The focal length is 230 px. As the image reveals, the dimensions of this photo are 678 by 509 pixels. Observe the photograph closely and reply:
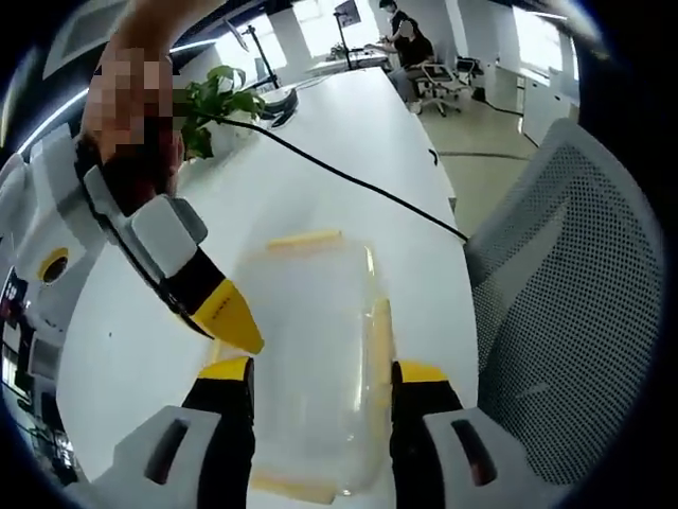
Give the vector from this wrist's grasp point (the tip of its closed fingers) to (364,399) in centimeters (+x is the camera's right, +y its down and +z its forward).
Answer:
(2.9, 6.2, 2.6)

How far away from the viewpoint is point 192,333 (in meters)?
0.24

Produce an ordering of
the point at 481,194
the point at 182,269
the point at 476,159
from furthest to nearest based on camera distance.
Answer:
1. the point at 476,159
2. the point at 481,194
3. the point at 182,269

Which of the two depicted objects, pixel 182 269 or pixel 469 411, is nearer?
pixel 469 411

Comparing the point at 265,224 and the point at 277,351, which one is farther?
the point at 265,224

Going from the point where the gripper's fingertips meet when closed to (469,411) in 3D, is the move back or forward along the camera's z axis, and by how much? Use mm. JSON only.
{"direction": "back", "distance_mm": 73}

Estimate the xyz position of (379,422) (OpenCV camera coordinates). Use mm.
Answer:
(39, 133, 141)

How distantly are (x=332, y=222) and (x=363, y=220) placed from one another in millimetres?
41

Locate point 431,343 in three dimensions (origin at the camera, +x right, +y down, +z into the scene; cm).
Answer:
(8.6, 7.5, 16.9)

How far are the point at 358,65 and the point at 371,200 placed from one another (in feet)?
9.44

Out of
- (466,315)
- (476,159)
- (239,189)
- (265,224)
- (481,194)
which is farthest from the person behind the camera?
(476,159)

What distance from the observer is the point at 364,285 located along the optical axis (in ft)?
0.72

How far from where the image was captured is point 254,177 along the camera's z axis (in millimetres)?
422

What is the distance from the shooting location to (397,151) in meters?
0.35

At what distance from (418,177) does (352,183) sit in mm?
101

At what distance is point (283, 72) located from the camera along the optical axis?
3.52 meters

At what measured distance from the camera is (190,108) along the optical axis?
1.337 feet

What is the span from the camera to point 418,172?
305 millimetres

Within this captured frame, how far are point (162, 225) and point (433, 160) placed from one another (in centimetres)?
37.2

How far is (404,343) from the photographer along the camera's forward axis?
17.7 cm

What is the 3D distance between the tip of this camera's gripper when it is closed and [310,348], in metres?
0.08

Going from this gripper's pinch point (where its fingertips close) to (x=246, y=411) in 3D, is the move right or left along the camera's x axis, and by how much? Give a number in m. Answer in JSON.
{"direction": "left", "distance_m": 0.032}

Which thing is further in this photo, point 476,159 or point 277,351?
point 476,159

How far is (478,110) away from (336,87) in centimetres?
257.3

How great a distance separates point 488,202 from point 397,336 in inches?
58.91

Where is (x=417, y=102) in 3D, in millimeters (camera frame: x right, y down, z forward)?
(1039, -1849, 2090)

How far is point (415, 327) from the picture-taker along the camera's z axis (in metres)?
0.18
